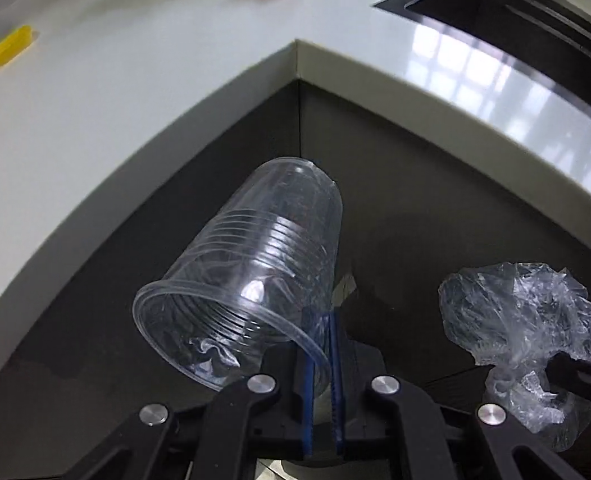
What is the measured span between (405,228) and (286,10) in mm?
237

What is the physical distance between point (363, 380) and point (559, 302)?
130 millimetres

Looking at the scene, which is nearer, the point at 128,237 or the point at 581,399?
the point at 581,399

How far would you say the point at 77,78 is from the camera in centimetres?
21.7

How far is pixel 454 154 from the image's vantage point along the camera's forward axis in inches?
8.16

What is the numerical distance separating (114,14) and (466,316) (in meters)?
0.427

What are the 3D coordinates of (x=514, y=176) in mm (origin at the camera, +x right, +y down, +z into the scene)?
(138, -40, 183)

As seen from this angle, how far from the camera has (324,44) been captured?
215mm

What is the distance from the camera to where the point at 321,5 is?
251 mm

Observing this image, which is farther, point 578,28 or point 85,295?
point 578,28

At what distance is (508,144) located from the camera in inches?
6.76

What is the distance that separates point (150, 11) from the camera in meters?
0.270

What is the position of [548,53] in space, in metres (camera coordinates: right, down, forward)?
(0.436, -0.327, 0.415)

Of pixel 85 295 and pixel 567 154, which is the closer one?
pixel 567 154

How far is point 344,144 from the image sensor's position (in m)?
0.305

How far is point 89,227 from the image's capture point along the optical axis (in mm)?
171

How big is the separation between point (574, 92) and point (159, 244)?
0.681 m
